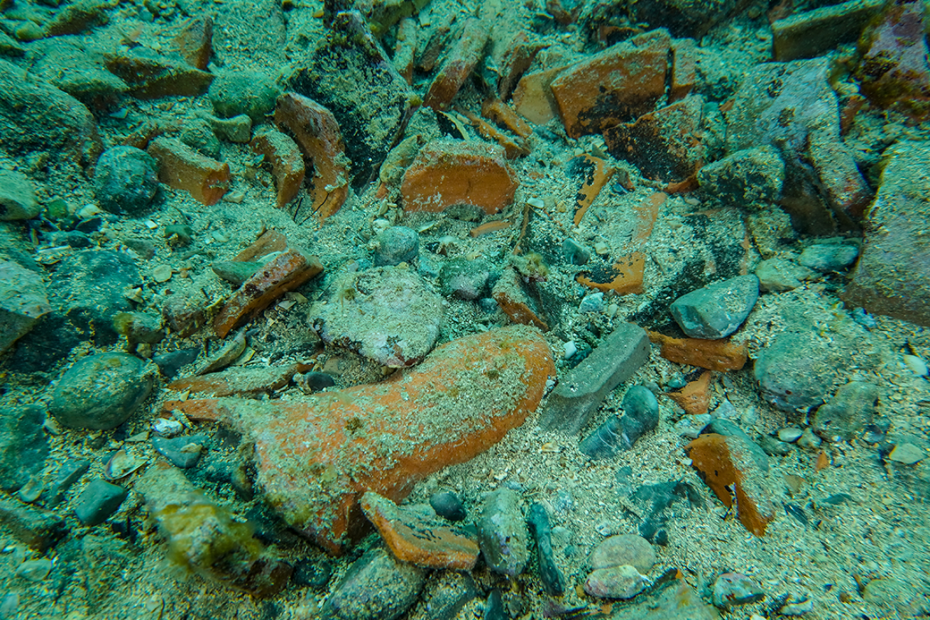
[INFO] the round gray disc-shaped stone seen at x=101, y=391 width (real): 8 cm
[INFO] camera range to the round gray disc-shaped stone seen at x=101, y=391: 37 cm
